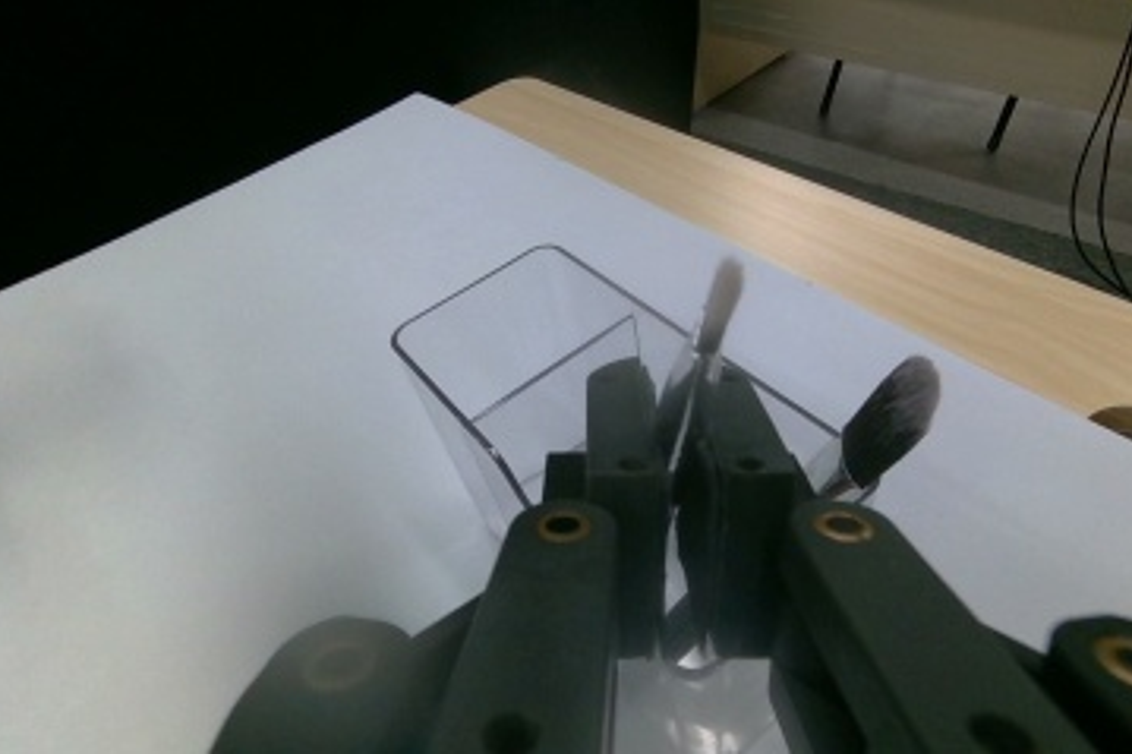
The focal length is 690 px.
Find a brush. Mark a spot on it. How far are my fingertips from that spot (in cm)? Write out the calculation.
Where the fingertips would meet: pixel (655, 413), depth ≈ 11.2 cm
Brush: pixel (887, 427), depth ≈ 12.8 cm
Forward = object depth - fingertip depth = 12.8 - 11.2 = 1.6 cm
Right of the fingertips ≈ 4.5 cm
Down from the fingertips ≈ 0.4 cm
Straight-line distance = √(forward² + right² + down²) = √(1.6² + 4.5² + 0.4²) = 4.8 cm
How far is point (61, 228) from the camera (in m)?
0.711
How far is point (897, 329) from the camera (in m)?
0.310
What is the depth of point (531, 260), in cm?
21.8
